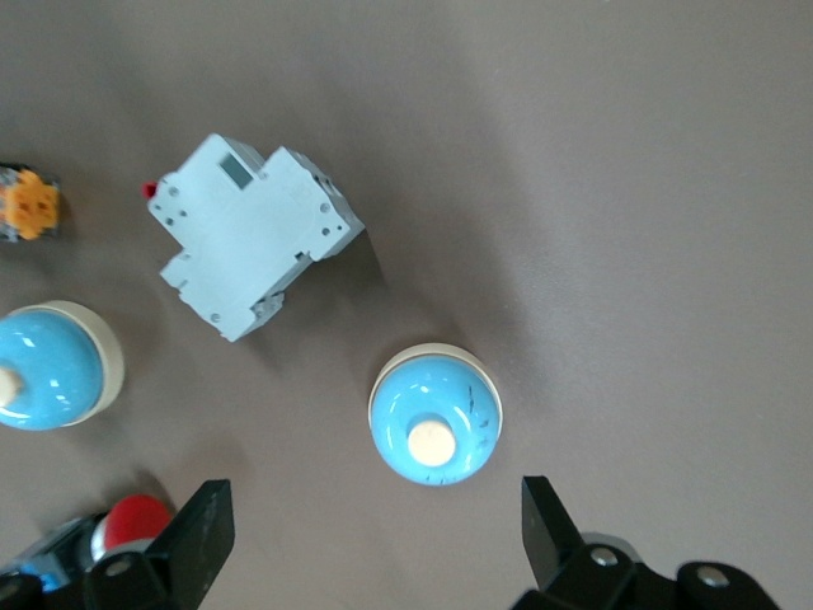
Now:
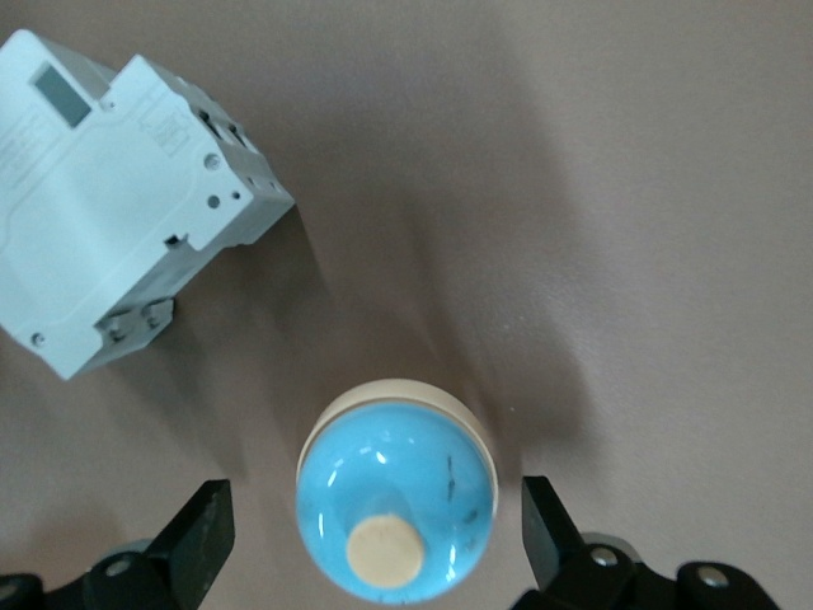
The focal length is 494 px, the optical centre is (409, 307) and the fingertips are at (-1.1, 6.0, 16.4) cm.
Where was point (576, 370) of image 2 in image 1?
[546, 330]
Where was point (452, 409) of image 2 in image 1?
[470, 360]
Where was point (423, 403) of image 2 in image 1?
[451, 356]
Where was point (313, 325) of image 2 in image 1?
[376, 307]
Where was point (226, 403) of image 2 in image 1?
[318, 359]
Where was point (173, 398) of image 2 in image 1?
[282, 356]
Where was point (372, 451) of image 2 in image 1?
[419, 386]
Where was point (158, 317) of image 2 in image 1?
[275, 304]
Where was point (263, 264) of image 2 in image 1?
[342, 268]
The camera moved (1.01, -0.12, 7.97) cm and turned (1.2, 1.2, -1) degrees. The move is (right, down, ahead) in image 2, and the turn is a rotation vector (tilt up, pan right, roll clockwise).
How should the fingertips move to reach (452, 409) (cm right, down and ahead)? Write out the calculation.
Match in image 1: (470, 360)
Lens distortion: small
Without the rotation = (470, 360) rotated by (-1.2, -1.2, 1) degrees = (459, 371)
Parallax in y = 371 - 409 = -38 px
Pixels from centre = 371 - 307 = 64 px
Depth = (focal length × move down - pixels from centre × move ahead) / parallax = (494 × (-0.12) - 64 × 7.97) / (-38) = (-59.28 - 510.08) / (-38) = -569.36 / (-38) = 15.0 cm
Right of the camera = (x - centre x) × depth / focal length = (452 - 409) × 15.0 / 494 = 1.3 cm
Down from the camera = (y - centre y) × depth / focal length = (409 - 307) × 15.0 / 494 = 3.1 cm
Offset = (right, down, depth) - fingertips = (1.3, 3.1, 15.0) - (-1.1, 6.0, 16.4) = (2.4, -2.9, -1.4) cm
Between the fingers? no
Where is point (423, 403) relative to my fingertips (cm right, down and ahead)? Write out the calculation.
Match in image 1: (451, 356)
Lens distortion: small
Without the rotation = (451, 356) rotated by (-1.2, -1.2, 1) degrees = (440, 367)
Parallax in y = 367 - 403 = -36 px
Pixels from centre = 367 - 307 = 60 px
Depth = (focal length × move down - pixels from centre × move ahead) / parallax = (494 × (-0.12) - 60 × 7.97) / (-36) = (-59.28 - 478.2) / (-36) = -537.48 / (-36) = 14.9 cm
Right of the camera = (x - centre x) × depth / focal length = (423 - 409) × 14.9 / 494 = 0.4 cm
Down from the camera = (y - centre y) × depth / focal length = (403 - 307) × 14.9 / 494 = 2.9 cm
Offset = (right, down, depth) - fingertips = (0.4, 2.9, 14.9) - (-1.1, 6.0, 16.4) = (1.5, -3.1, -1.5) cm
Between the fingers? no
